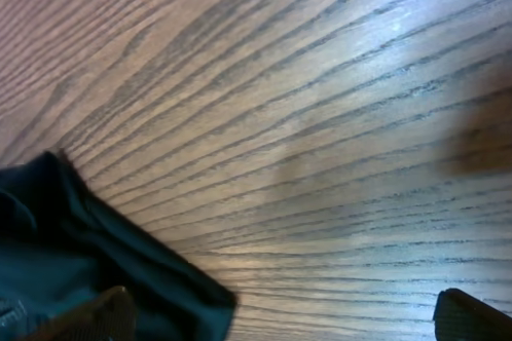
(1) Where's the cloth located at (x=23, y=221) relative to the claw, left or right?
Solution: left
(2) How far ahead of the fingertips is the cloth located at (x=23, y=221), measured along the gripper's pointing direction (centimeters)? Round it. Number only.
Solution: 13
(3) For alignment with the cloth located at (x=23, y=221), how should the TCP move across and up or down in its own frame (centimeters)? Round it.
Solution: 18 left / 5 down
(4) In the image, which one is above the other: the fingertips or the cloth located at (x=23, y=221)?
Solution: the cloth located at (x=23, y=221)
